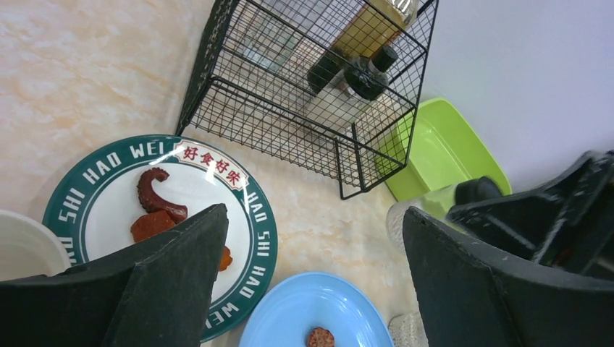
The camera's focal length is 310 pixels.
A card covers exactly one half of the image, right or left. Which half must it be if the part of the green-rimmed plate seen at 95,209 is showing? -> Right
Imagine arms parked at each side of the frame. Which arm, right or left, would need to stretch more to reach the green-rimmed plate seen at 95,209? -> Right
